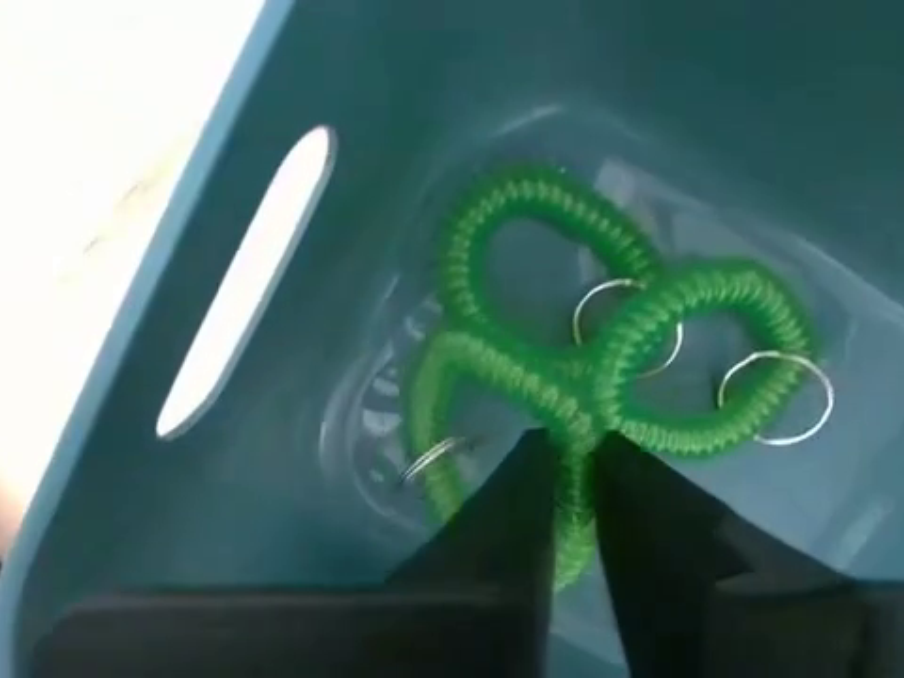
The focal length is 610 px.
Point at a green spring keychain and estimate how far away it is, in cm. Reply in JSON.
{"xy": [565, 385], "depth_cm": 11.4}
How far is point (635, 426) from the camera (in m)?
0.129
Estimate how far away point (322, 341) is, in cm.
13.4
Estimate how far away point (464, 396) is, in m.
0.135
